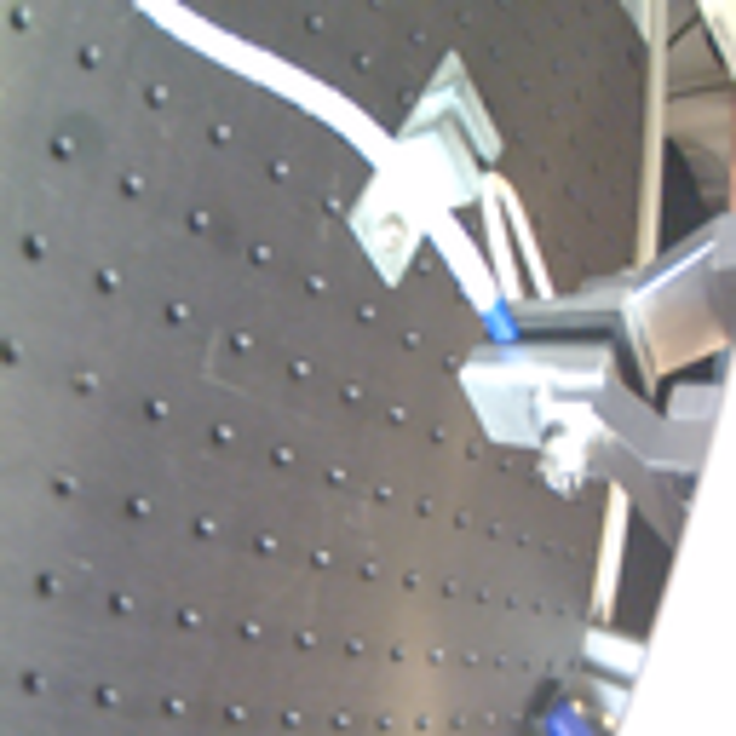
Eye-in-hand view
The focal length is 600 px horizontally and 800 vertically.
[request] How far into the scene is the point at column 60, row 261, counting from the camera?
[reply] 16.7cm
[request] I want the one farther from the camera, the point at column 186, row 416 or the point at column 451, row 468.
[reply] the point at column 451, row 468
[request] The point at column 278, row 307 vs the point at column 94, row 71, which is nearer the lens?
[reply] the point at column 94, row 71
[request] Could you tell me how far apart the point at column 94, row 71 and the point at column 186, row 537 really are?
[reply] 11.8cm
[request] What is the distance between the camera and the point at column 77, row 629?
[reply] 17.0cm
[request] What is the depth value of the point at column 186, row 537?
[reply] 19.3cm
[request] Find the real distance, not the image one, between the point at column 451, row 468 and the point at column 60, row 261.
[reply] 17.5cm
